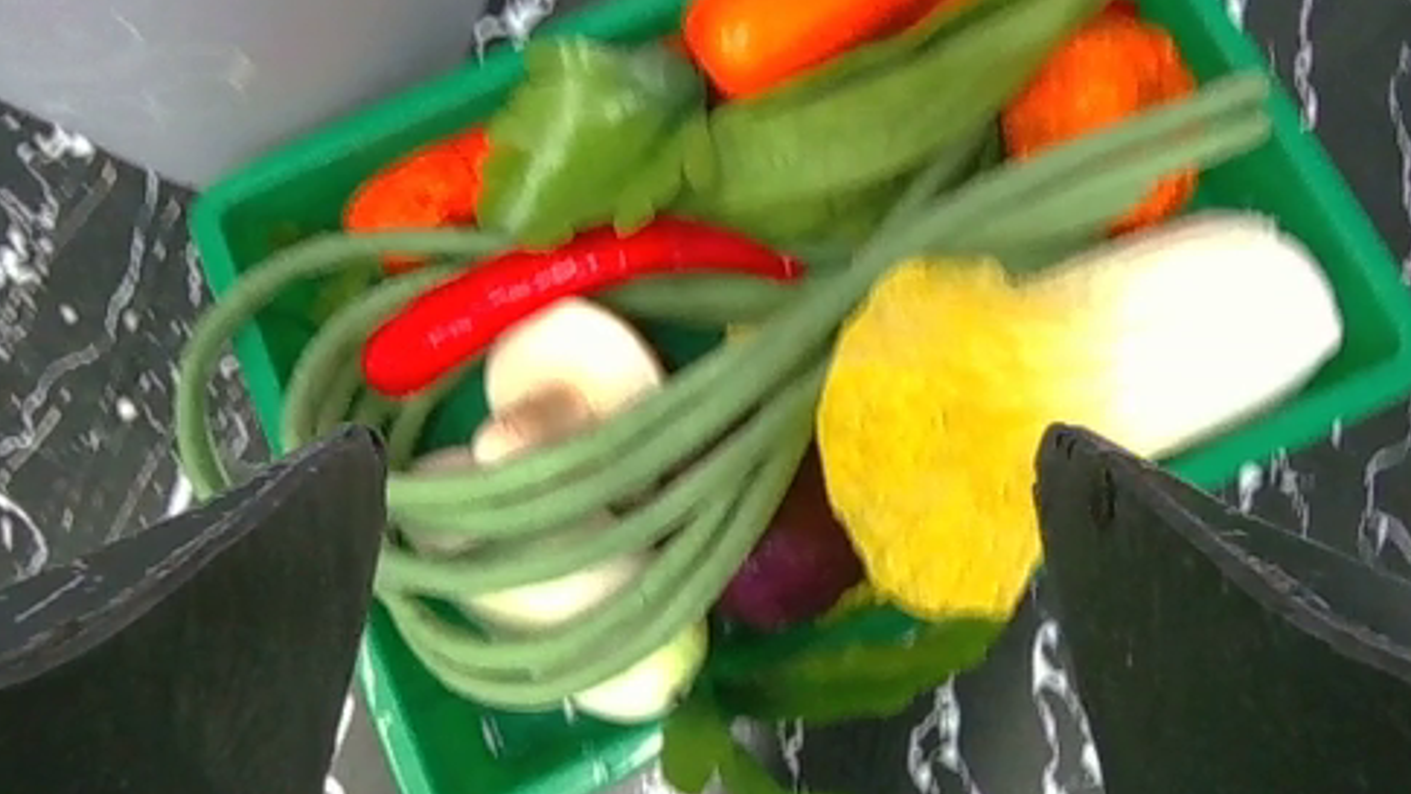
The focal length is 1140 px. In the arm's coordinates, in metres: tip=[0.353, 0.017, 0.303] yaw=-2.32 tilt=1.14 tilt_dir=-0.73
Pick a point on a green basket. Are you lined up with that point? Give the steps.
Green basket: pixel (478, 775)
Spot straight below the gripper: (749, 552)
Error right in the image ~ -0.093 m
Error up in the image ~ -0.070 m
Image right, in the arm's axes = (cos(yaw), sin(yaw)) = (cos(-2.32), sin(-2.32)) = (-0.681, -0.732)
Image up, in the arm's axes = (-sin(yaw), cos(yaw)) = (0.732, -0.681)
Move = error right * image right + error up * image up = -0.093 * (-0.681, -0.732) + (-0.070) * (0.732, -0.681) = (0.012, 0.116) m
Target = tip + move = (0.353, 0.017) + (0.012, 0.116) = (0.365, 0.133) m
Distance to move = sqrt(0.012**2 + 0.116**2) = 0.117 m
Lined up (within 0.02 m)? 0.117 >= 0.02, so no
